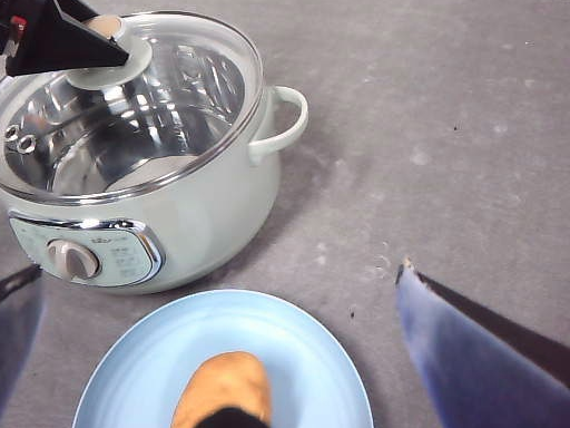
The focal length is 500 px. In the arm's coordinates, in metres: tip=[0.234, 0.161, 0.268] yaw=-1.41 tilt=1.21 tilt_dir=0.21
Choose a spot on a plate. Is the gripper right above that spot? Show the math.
Plate: at (325, 385)
Spot straight below the gripper: below the image
Error right in the image ≈ 0.044 m
Error up in the image ≈ 0.084 m
Image right, in the arm's axes = (cos(yaw), sin(yaw)) = (cos(-1.41), sin(-1.41)) = (0.160, -0.987)
Image up, in the arm's axes = (-sin(yaw), cos(yaw)) = (0.987, 0.160)
Move = error right × image right + error up × image up = 0.044 × (0.160, -0.987) + 0.084 × (0.987, 0.160) = (0.090, -0.030) m
New position = tip + move = (0.234, 0.161) + (0.090, -0.030) = (0.324, 0.131) m
Distance to move = √(0.090² + (-0.030)²) = 0.095 m
Lined up (within 0.02 m)? 0.095 ≥ 0.02, so no
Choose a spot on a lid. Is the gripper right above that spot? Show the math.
Lid: at (182, 95)
Spot straight below the gripper: below the image
Error right in the image ≈ -0.061 m
Error up in the image ≈ 0.347 m
Image right, in the arm's axes = (cos(yaw), sin(yaw)) = (cos(-1.41), sin(-1.41)) = (0.160, -0.987)
Image up, in the arm's axes = (-sin(yaw), cos(yaw)) = (0.987, 0.160)
Move = error right × image right + error up × image up = -0.061 × (0.160, -0.987) + 0.347 × (0.987, 0.160) = (0.333, 0.116) m
New position = tip + move = (0.234, 0.161) + (0.333, 0.116) = (0.567, 0.277) m
Distance to move = √(0.333² + 0.116²) = 0.353 m
Lined up (within 0.02 m)? 0.353 ≥ 0.02, so no
